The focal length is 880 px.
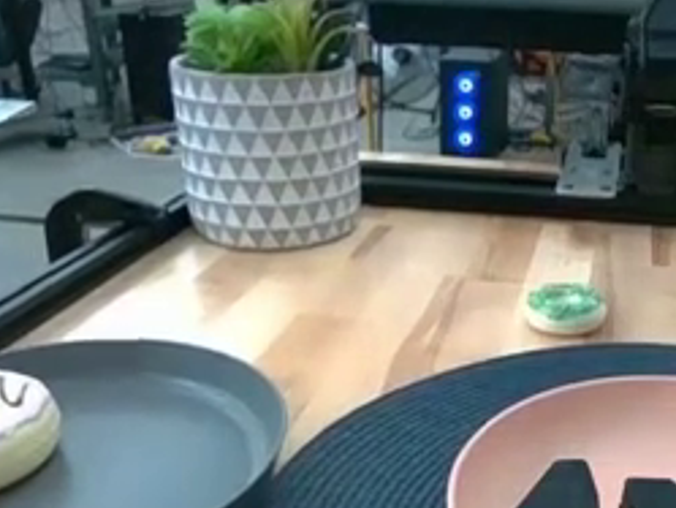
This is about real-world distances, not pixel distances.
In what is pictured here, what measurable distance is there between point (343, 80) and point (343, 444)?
0.372m

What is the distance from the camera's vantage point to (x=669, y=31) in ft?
2.150

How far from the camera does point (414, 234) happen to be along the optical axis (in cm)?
73.9

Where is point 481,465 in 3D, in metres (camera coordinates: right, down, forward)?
(0.058, 0.087, 0.352)

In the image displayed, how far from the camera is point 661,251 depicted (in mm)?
678

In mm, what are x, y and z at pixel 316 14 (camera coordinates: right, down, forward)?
(-13, -191, 753)

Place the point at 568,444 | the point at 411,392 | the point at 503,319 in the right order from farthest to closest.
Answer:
1. the point at 503,319
2. the point at 411,392
3. the point at 568,444

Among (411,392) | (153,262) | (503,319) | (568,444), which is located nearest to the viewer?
(568,444)

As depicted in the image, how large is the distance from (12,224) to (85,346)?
3.149 m

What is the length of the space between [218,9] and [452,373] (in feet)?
1.280

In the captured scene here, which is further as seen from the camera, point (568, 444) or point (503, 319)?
point (503, 319)

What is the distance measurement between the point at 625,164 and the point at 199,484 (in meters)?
0.557

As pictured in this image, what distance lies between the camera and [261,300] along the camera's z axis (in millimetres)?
634

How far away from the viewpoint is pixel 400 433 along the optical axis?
440 millimetres

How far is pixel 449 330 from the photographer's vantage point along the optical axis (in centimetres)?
56.9

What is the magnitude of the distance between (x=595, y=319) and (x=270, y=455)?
0.258 meters

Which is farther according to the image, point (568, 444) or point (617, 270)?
point (617, 270)

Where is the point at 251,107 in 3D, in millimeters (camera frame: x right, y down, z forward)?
(-60, -108, 704)

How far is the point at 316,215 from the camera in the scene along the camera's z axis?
0.747 meters

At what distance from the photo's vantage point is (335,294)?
0.632 metres

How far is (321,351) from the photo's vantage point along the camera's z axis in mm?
552

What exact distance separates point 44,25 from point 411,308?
495.1cm
